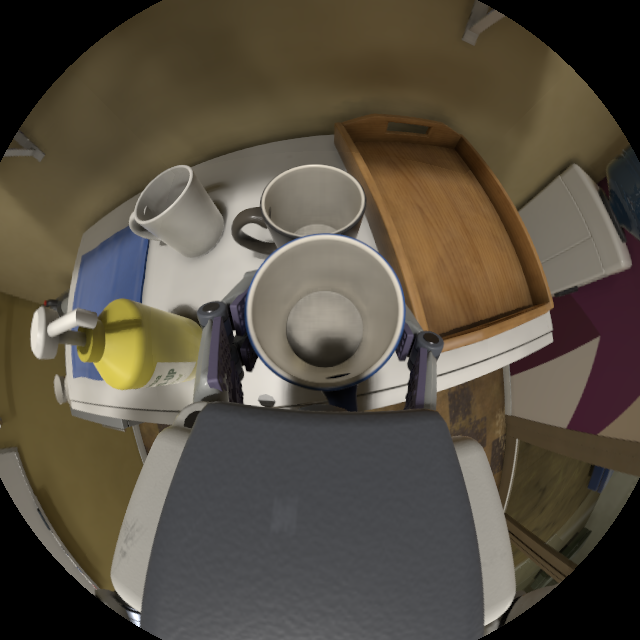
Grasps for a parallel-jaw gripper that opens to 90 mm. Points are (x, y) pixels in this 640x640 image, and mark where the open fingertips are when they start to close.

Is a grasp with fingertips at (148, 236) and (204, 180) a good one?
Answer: Yes

